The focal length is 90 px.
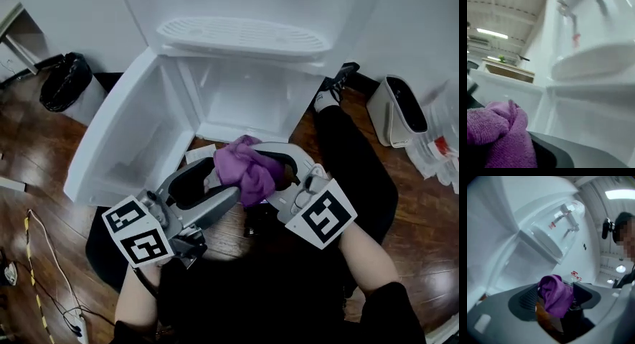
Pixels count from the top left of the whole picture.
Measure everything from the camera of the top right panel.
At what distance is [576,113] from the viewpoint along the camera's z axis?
244 mm

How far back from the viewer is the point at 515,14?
79.70 inches

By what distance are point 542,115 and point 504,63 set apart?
1.126m

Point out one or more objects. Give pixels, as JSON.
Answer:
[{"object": "cloth", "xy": [496, 140]}]

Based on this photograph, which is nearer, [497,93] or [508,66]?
[497,93]

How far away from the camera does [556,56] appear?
0.315 m

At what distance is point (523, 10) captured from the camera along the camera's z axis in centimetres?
213.1

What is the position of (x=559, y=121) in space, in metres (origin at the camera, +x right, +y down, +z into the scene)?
(0.032, 0.122, 0.291)

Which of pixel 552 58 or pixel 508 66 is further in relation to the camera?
pixel 508 66

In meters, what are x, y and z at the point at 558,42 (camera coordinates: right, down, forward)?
(0.031, -0.146, 0.321)

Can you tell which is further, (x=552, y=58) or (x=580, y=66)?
(x=552, y=58)

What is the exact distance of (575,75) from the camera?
0.201 meters

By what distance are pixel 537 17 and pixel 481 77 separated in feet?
9.338

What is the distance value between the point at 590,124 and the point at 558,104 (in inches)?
4.72

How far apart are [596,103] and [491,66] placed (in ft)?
4.418

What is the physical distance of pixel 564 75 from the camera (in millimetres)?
228

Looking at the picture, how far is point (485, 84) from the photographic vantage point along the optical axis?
23.9 centimetres

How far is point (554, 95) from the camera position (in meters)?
0.307
